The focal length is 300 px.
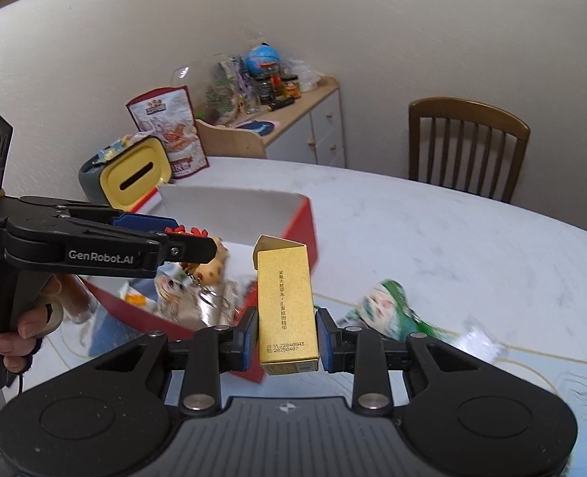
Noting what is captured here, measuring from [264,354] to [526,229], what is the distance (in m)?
0.506

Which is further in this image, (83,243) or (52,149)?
(52,149)

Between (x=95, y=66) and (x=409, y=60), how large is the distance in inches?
39.62

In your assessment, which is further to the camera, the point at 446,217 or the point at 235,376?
the point at 446,217

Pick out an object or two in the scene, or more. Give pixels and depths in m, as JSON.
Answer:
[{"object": "striped tiger-like toy", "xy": [170, 292], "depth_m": 0.377}, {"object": "marble table", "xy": [449, 224], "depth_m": 0.442}, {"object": "gold carton", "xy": [287, 311], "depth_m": 0.135}]

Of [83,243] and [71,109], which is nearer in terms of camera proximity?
[83,243]

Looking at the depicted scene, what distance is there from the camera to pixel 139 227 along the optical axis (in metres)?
0.212

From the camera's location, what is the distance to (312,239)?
394 millimetres

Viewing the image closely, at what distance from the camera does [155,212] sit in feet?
1.533

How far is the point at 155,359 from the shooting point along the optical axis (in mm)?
71

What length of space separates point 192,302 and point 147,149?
0.411 m

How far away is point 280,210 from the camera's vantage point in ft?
1.309

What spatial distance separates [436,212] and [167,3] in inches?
37.47

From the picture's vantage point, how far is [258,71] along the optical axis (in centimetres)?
99.4

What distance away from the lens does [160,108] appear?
588 mm

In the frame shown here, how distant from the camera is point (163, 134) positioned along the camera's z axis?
623 mm

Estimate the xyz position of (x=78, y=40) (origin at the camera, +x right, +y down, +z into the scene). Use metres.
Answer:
(-0.528, -0.495, 0.466)

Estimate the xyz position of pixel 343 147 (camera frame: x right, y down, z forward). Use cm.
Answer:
(22.2, -40.2, 125.8)
